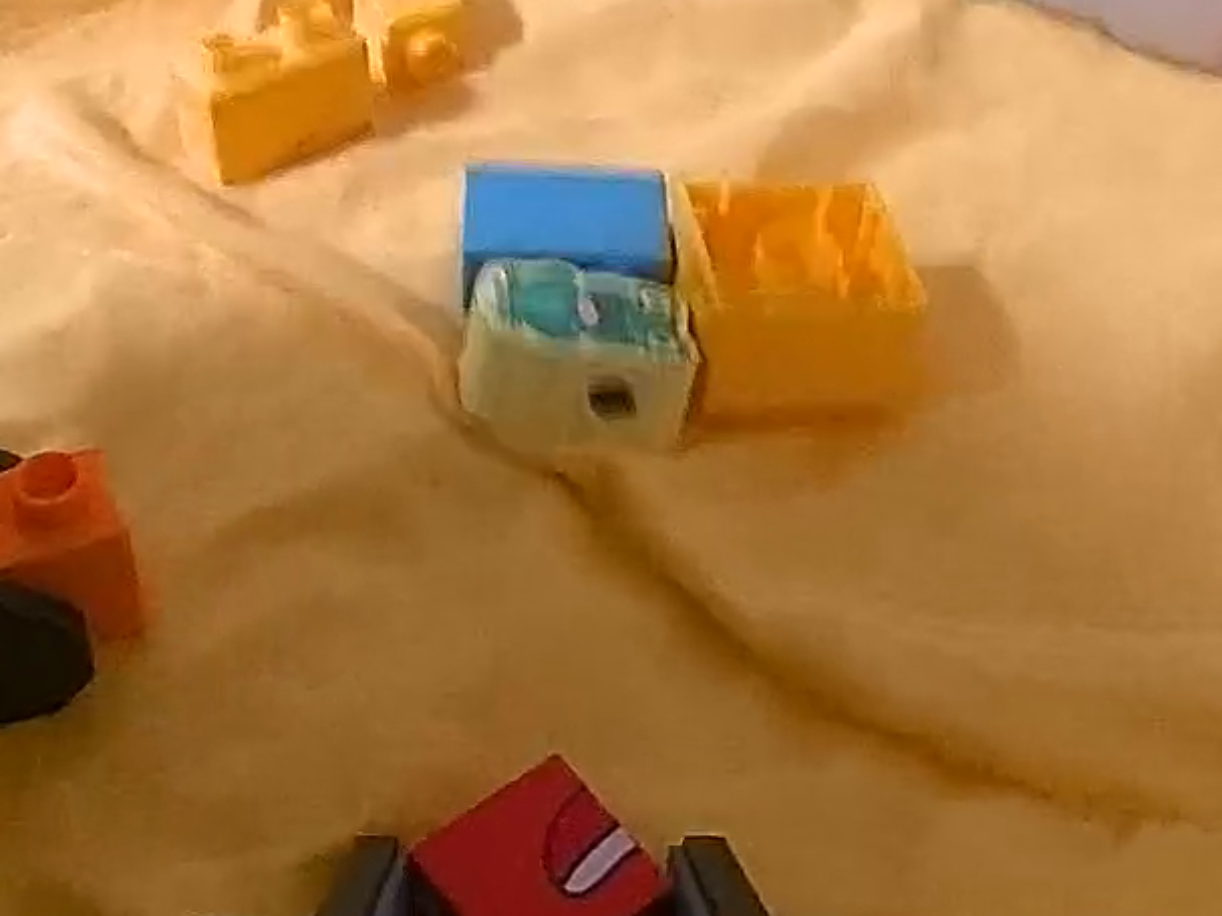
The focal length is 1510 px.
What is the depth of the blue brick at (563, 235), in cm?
21.9
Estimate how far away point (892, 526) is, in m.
0.191
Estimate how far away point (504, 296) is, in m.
0.199
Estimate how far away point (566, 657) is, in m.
0.178
